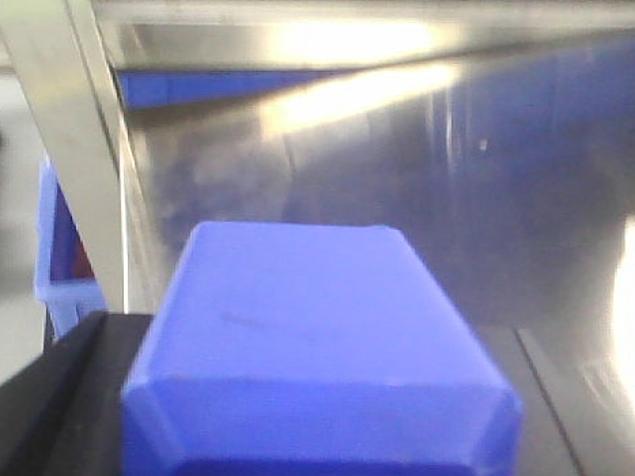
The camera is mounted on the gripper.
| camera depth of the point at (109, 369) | 99 millimetres |
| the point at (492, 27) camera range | 559 millimetres |
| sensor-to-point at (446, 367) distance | 75 millimetres |
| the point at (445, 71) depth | 546 millimetres |
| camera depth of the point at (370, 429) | 72 millimetres |
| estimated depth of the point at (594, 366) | 354 millimetres |
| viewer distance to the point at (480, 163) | 466 millimetres |
